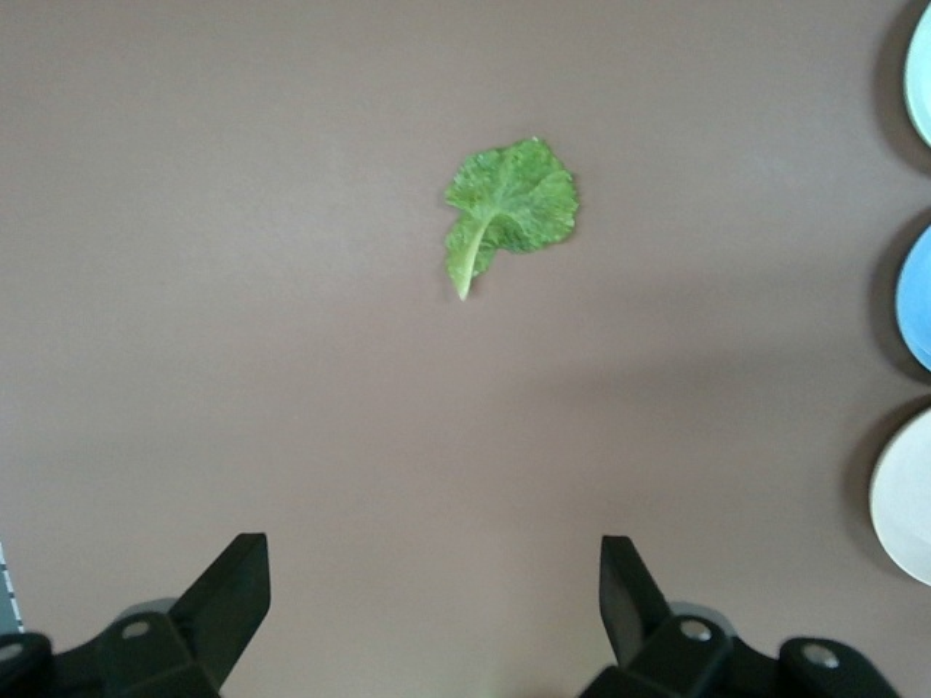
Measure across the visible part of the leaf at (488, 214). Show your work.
Real span ≈ 14.0 cm
Edges: (445, 240), (565, 169)
Apparent span = sqrt((565 - 445)^2 + (240 - 169)^2) = 139 px
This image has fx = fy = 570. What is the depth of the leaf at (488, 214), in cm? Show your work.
Depth = focal length * real span / apparent span = 570 * 14.0 / 139 = 57.4 cm
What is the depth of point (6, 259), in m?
0.63
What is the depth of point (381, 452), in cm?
64.2
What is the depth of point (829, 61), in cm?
53.9
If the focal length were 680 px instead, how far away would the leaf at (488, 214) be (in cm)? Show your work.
Depth = focal length * real span / apparent span = 680 * 14.0 / 139 = 68.5 cm
